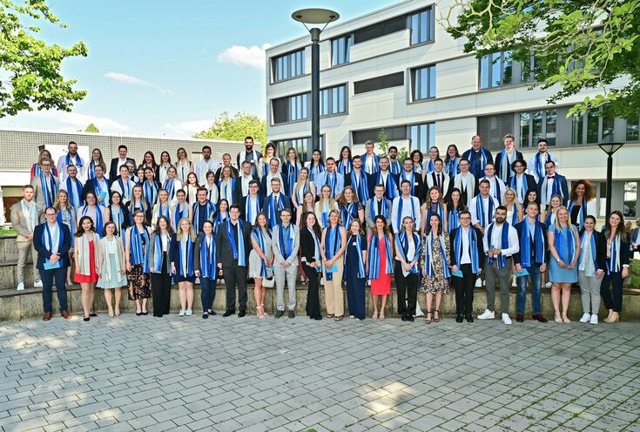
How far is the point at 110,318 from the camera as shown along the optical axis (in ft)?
30.8

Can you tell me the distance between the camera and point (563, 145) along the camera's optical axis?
2664 centimetres

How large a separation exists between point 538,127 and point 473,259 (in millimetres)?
22046

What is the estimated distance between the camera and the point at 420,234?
9.19 m

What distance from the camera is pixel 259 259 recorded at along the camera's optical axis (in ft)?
30.6

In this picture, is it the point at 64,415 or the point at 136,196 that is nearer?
the point at 64,415

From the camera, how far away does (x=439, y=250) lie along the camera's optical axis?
29.0 feet

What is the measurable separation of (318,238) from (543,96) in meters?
22.5

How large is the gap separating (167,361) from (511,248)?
6.10 metres

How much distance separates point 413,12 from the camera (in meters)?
33.7

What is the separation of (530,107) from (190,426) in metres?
27.3

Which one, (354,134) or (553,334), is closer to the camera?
(553,334)

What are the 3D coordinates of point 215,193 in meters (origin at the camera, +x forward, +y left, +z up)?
(10.37, 2.25, 0.48)

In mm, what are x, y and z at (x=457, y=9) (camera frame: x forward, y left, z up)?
(28844, -8228, 12368)

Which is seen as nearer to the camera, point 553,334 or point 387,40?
point 553,334

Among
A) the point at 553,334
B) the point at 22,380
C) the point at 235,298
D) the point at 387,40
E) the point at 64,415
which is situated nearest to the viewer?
the point at 64,415

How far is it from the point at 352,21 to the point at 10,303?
34.0 metres

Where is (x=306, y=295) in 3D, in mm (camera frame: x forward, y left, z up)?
(9641, 261, -1593)

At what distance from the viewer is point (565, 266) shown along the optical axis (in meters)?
8.66

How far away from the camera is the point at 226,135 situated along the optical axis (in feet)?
260

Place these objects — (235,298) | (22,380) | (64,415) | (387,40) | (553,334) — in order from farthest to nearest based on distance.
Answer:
(387,40), (235,298), (553,334), (22,380), (64,415)

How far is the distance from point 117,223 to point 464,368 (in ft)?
23.6

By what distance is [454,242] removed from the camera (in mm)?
8836
